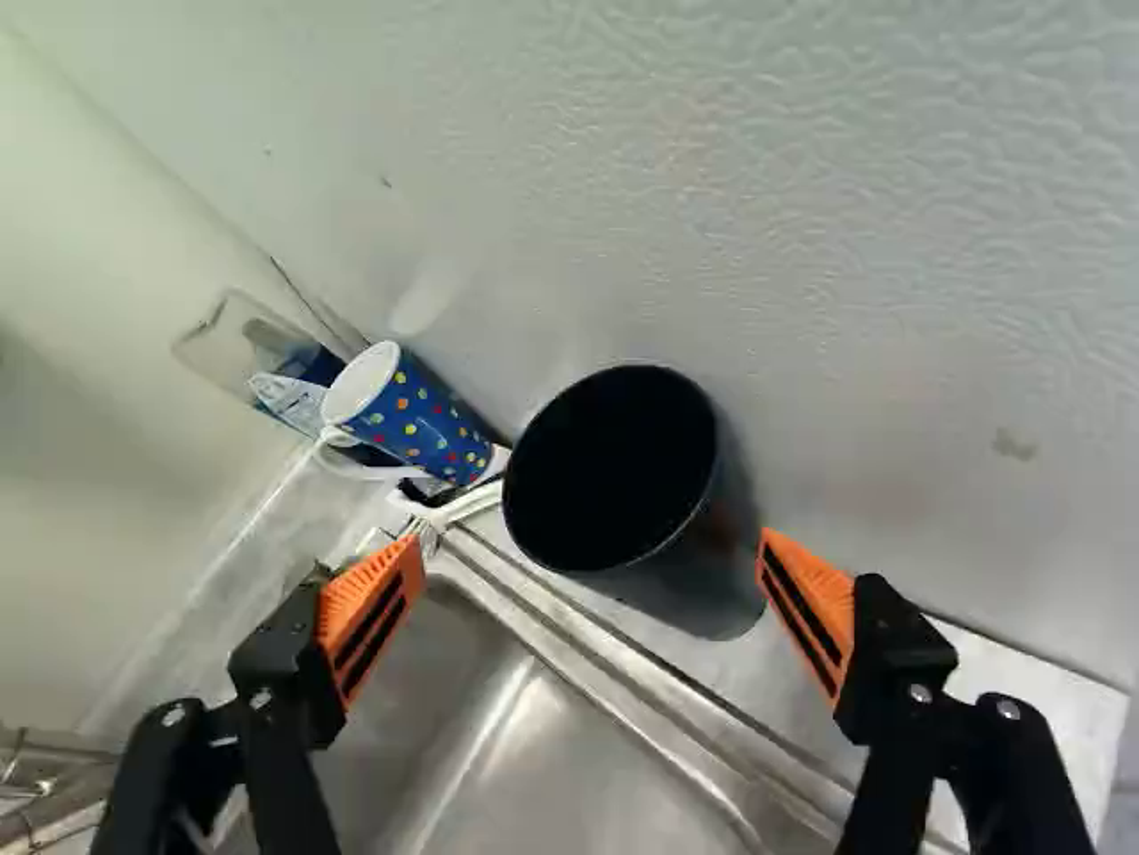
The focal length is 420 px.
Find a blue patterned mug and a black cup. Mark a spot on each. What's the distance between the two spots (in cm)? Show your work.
Blue patterned mug: at (385, 401), depth ≈ 34.5 cm
Black cup: at (627, 499), depth ≈ 23.2 cm
Offset in the image plane ≈ 19.7 cm
Depth offset = 34.5 − 23.2 = 11.3 cm
Total distance = √(offset in the image plane² + depth offset²) = √(19.7² + 11.3²) = 22.7 cm
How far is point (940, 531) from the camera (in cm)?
15.6
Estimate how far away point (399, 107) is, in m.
0.126
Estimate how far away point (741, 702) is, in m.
0.238
